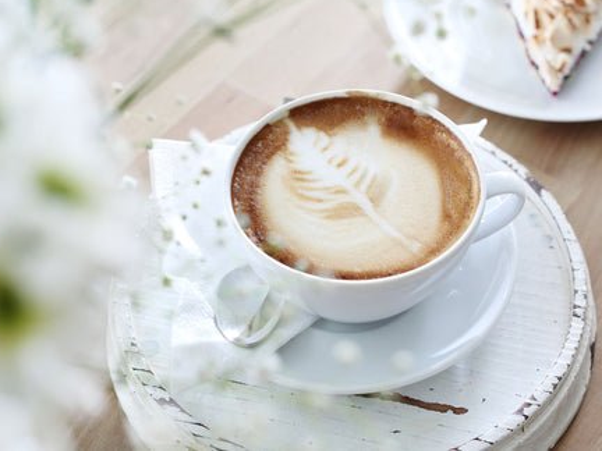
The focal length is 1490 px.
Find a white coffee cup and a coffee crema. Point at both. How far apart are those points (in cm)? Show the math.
White coffee cup: at (376, 288), depth ≈ 58.0 cm
Coffee crema: at (354, 187), depth ≈ 61.2 cm
Gap across the image ≈ 4.1 cm
Depth gap = 61.2 - 58.0 = 3.2 cm
Distance = √(gap across the image² + depth gap²) = √(4.1² + 3.2²) = 5.2 cm
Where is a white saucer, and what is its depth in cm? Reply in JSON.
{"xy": [376, 341], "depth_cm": 61.6}
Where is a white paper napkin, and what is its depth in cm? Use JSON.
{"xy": [208, 265], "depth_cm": 63.4}
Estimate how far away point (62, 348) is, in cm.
37.3
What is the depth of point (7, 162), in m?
0.365
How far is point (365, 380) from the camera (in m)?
0.597
